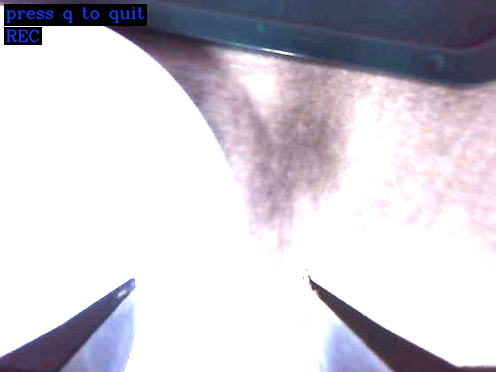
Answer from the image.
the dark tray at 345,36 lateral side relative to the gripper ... right
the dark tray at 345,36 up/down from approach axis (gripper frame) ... 79 mm up
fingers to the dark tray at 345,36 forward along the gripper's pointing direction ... 38 mm
